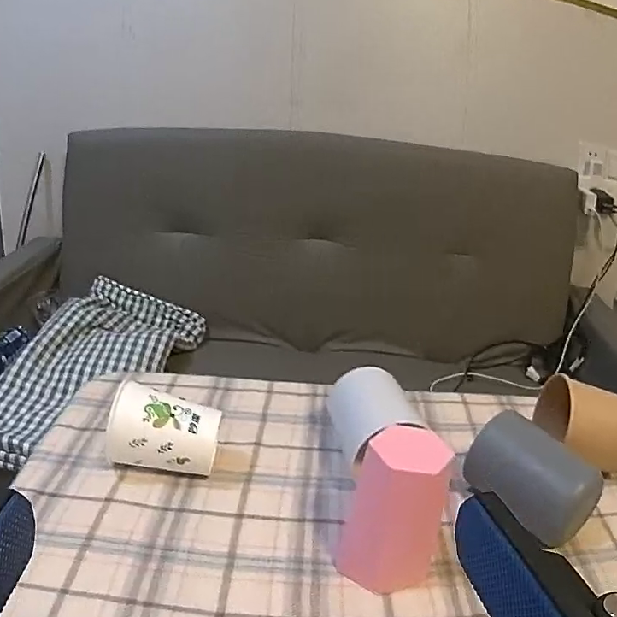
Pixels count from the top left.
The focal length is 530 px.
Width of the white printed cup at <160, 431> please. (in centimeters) about 5.9 cm
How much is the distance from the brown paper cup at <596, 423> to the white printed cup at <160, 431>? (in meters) about 0.368 m
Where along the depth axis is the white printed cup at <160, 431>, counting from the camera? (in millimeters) about 388 mm
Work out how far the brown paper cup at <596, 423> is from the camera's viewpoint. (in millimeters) about 378 mm
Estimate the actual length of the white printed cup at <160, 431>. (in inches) about 3.3 in
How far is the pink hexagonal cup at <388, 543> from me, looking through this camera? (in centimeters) about 29.3 cm
